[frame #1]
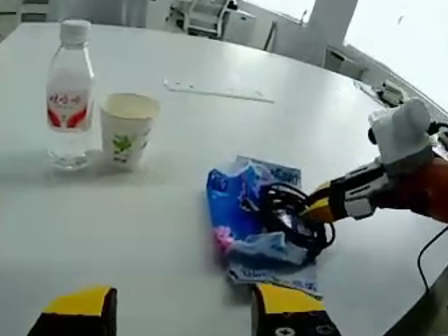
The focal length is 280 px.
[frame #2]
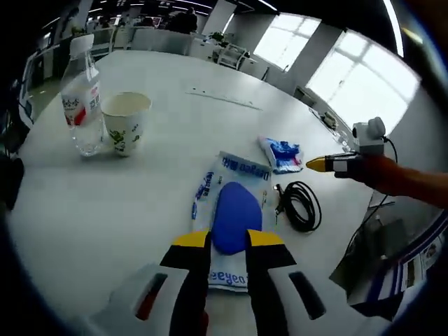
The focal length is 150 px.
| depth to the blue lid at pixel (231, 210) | 19.9 centimetres |
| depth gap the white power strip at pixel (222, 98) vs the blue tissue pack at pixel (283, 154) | 10.3 centimetres |
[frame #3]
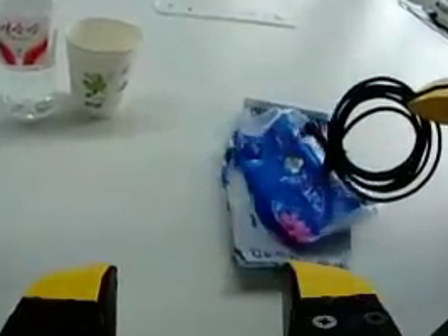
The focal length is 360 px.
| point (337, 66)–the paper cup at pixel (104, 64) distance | 43.4 centimetres |
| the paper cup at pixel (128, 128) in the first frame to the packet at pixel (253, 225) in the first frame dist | 17.6 centimetres |
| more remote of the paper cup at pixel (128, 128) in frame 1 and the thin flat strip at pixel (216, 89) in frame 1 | the thin flat strip |
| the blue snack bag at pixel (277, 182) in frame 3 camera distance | 30.8 centimetres |
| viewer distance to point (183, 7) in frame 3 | 57.4 centimetres |
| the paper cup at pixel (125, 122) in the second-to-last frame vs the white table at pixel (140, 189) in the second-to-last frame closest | the paper cup |
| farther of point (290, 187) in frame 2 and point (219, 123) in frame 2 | point (219, 123) in frame 2 |
